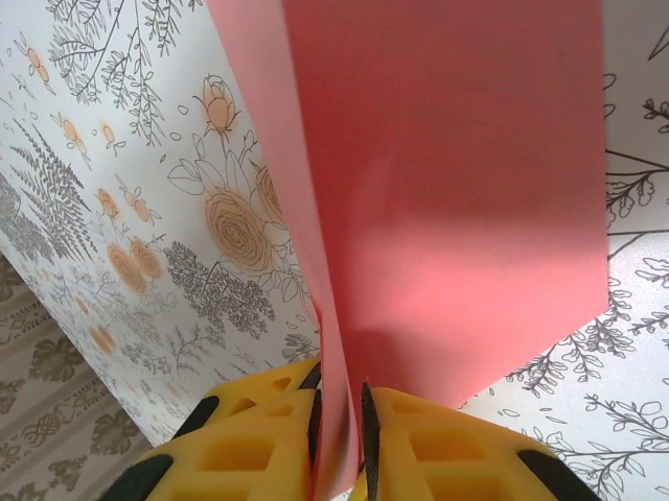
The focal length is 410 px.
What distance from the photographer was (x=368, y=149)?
109mm

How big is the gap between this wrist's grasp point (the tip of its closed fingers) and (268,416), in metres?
0.02

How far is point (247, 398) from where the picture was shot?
90 mm

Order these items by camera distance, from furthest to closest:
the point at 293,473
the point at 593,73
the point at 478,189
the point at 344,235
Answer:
the point at 344,235
the point at 478,189
the point at 593,73
the point at 293,473

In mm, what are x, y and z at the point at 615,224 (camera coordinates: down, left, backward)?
(-6, -61, -89)

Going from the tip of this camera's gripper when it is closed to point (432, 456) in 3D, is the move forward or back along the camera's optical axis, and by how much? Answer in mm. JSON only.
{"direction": "back", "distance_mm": 21}

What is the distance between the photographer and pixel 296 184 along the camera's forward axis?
0.431ft

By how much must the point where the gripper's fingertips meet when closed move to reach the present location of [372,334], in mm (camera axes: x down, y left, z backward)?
(-8, -10, -42)

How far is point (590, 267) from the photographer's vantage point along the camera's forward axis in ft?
0.32

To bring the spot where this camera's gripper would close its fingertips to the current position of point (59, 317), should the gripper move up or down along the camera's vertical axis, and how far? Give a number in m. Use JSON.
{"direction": "down", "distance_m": 0.051}

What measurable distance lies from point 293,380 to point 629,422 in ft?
0.31

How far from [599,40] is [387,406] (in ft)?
0.26

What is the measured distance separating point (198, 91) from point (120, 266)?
0.614ft

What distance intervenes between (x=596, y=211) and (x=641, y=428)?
67 mm

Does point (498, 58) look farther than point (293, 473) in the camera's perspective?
Yes

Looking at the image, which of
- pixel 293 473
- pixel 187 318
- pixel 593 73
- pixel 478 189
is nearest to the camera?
pixel 293 473

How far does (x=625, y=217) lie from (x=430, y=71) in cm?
5.4

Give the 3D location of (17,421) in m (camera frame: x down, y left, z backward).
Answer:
(0.228, 0.426, -0.537)

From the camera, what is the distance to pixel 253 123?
135mm

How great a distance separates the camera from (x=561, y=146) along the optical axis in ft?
0.28

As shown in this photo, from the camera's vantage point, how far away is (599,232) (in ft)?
0.30

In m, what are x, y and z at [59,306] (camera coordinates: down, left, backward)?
(0.067, 0.331, -0.480)

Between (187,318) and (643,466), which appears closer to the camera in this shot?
(643,466)

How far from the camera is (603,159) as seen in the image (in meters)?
0.08

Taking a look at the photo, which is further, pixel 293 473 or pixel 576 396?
pixel 576 396

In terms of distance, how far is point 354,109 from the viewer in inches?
4.18

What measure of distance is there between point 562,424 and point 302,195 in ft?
0.36
